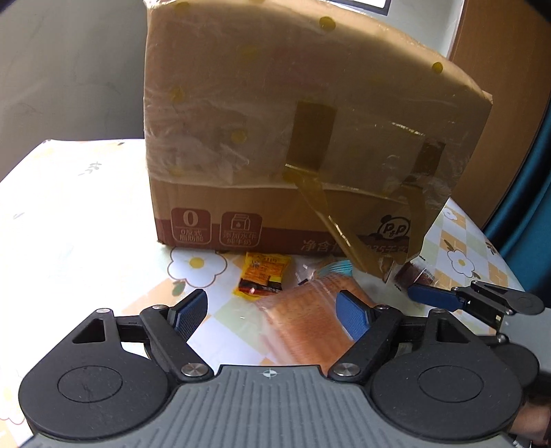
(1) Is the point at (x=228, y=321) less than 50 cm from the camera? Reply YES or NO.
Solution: YES
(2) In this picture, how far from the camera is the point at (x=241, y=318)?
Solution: Depth: 20.4 cm.
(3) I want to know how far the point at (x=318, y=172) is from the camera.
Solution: Roughly 19.1 cm from the viewpoint.
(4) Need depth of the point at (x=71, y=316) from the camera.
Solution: Its depth is about 16.3 cm.
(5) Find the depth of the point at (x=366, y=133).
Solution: 17.3 cm from the camera.
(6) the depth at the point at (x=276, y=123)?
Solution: Its depth is about 16.4 cm.
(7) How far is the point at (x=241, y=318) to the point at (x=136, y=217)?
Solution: 16.5 cm or so.
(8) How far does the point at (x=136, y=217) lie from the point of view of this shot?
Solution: Somewhere near 26.3 cm.
